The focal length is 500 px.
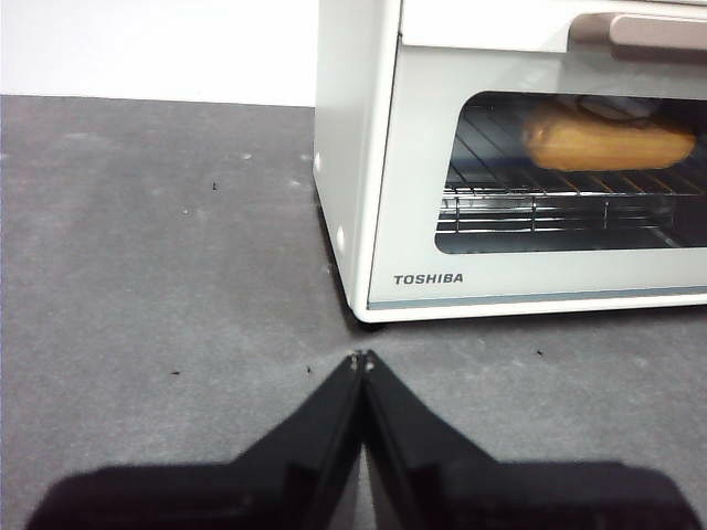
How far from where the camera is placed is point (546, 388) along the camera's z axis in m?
0.294

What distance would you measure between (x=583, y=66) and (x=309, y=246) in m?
0.237

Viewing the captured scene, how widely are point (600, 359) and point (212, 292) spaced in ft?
0.843

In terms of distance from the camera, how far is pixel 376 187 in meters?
0.245

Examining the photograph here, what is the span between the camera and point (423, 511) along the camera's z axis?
6.2 cm

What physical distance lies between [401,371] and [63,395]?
181 mm

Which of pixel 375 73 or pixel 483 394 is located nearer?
pixel 375 73

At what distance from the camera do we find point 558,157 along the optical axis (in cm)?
32.1

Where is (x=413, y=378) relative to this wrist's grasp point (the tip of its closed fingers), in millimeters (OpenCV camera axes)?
(29, 36, 168)

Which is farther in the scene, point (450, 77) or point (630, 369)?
point (630, 369)

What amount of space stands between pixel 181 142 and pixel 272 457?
0.545m

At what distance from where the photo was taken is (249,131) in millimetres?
611

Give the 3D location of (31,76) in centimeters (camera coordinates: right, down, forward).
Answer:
(-42.4, -24.3, 64.5)

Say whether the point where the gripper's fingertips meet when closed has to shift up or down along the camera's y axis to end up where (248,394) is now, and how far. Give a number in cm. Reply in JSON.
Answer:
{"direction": "down", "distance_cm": 4.0}

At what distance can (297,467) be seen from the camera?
0.061 m

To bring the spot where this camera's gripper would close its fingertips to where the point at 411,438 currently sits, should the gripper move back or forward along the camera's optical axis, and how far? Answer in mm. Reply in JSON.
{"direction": "back", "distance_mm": 38}

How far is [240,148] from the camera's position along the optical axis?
1.850ft

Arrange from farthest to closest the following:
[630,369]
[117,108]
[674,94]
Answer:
[117,108], [630,369], [674,94]

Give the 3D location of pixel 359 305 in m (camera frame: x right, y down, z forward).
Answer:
(-0.001, 0.022, 0.283)

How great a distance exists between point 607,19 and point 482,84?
0.053 meters

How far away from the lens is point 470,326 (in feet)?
1.099

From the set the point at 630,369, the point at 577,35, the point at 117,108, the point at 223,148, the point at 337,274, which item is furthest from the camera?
the point at 117,108

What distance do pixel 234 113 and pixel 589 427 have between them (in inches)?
22.38

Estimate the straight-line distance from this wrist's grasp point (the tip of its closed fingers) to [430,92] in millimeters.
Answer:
148

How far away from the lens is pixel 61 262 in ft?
1.166

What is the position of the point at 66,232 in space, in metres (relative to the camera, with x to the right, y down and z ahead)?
(-0.227, -0.026, 0.388)

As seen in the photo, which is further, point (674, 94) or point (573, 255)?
point (573, 255)
